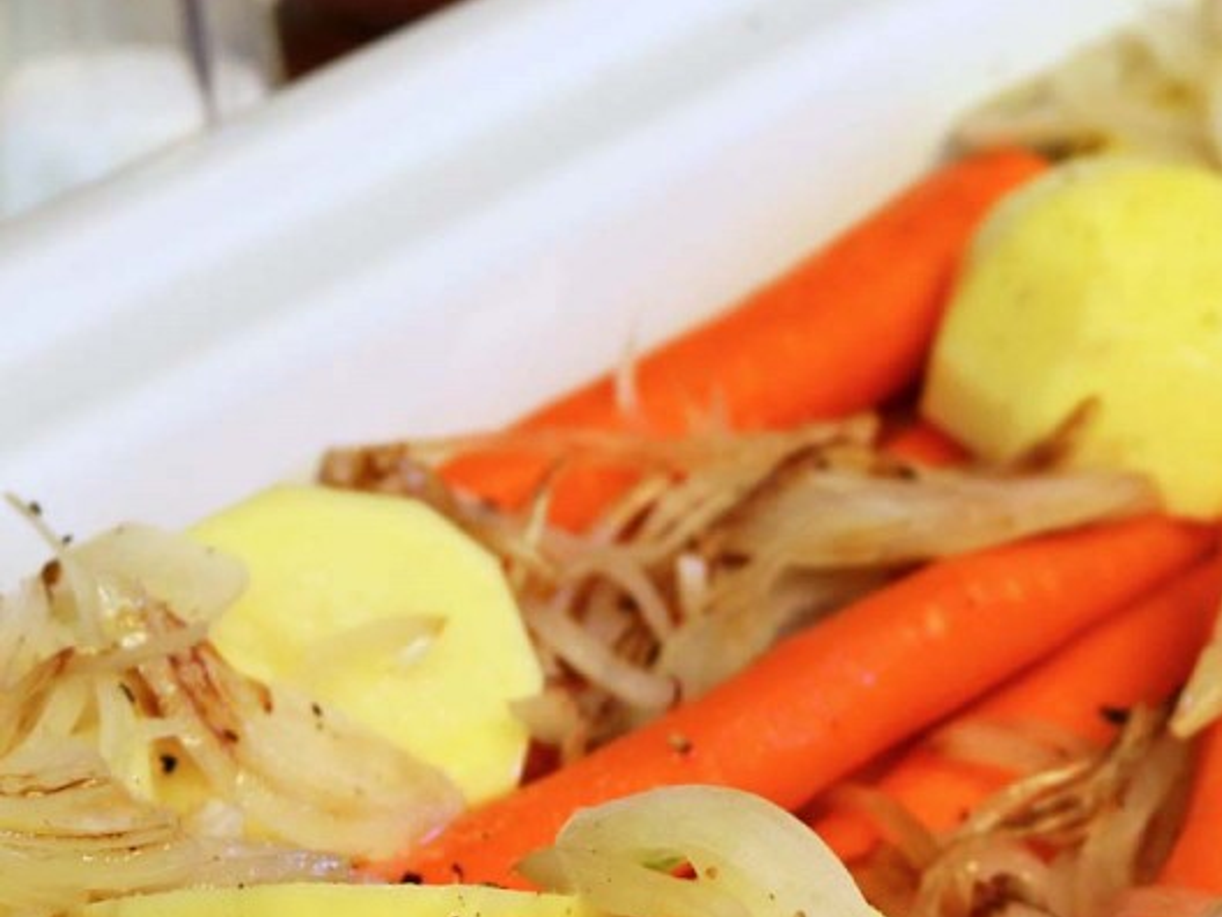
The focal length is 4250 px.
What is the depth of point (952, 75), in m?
0.727
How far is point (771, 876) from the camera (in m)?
0.482
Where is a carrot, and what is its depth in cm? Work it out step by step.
Pixel: (834, 688)
Opposite edges: (389, 876), (1202, 529)
Apparent size = √((1202 - 389)² + (876 - 529)²) = 884 px
Real size ≈ 12.6 cm
Distance from the camera = focal length × real size / apparent size = 4250 × 12.6 / 884 = 60.6 cm
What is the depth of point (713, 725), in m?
0.589
